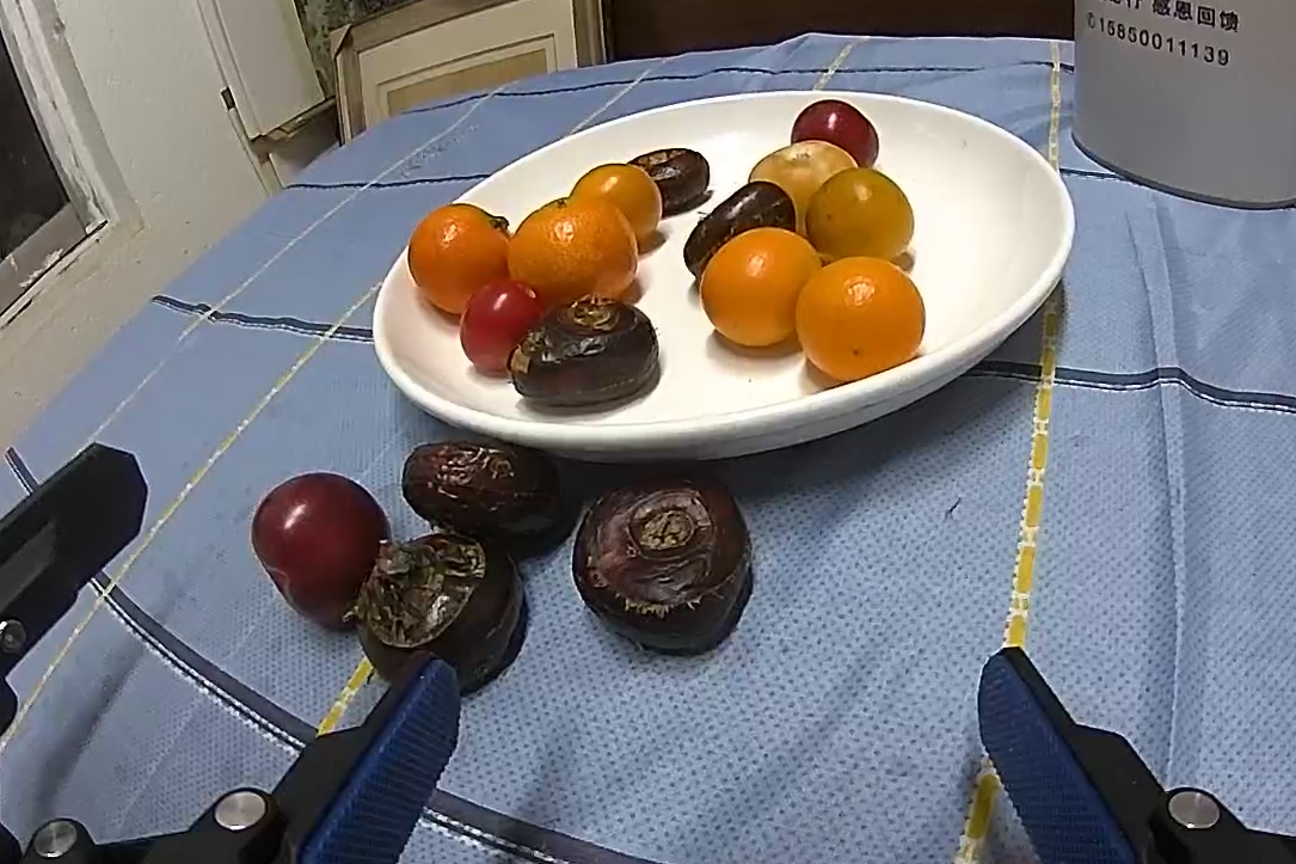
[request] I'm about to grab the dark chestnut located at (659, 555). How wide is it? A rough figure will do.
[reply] 41 millimeters
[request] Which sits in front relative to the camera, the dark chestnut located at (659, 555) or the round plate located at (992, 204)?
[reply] the dark chestnut
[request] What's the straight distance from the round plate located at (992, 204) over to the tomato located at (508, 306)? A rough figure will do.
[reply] 182 millimeters
